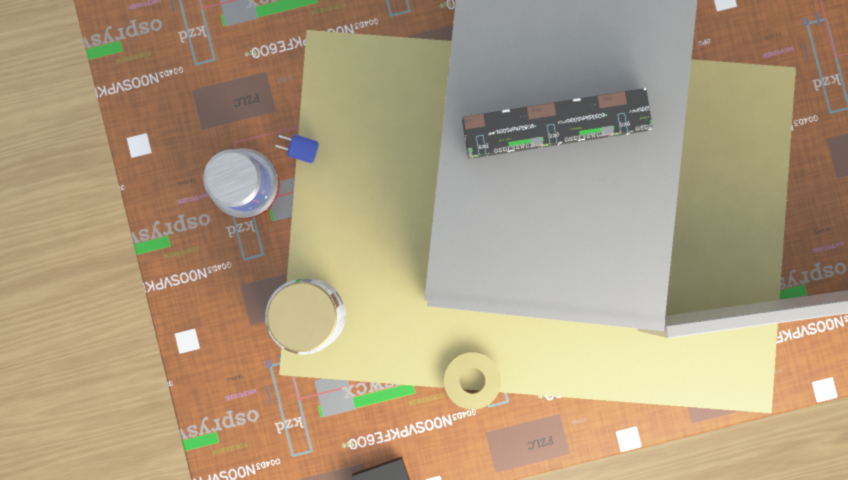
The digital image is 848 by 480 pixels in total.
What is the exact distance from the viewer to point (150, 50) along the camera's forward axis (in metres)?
1.918

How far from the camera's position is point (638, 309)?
1.668 m

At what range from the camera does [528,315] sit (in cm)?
166.7

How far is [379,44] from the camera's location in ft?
6.287

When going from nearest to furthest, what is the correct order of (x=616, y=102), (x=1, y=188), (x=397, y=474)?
(x=616, y=102), (x=397, y=474), (x=1, y=188)

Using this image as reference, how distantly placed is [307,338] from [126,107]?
1.295ft

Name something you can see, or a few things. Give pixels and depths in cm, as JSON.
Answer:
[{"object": "box", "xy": [557, 123], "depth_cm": 163.6}, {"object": "can", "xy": [237, 180], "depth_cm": 175.6}]

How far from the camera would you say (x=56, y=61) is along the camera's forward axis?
9.403 ft

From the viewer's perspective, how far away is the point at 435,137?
1913 mm

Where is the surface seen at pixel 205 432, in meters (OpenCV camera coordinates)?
(-0.271, 0.238, 1.906)

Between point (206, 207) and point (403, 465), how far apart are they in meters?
0.401

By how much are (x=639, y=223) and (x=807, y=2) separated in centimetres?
44.6

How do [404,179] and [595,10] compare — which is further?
[404,179]

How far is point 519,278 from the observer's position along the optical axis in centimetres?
166.9

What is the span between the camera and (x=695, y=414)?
1.906 m

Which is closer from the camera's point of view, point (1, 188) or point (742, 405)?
point (742, 405)

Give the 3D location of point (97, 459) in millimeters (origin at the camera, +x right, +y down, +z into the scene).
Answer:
(-604, 406, 2847)

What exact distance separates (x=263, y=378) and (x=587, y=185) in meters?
0.501
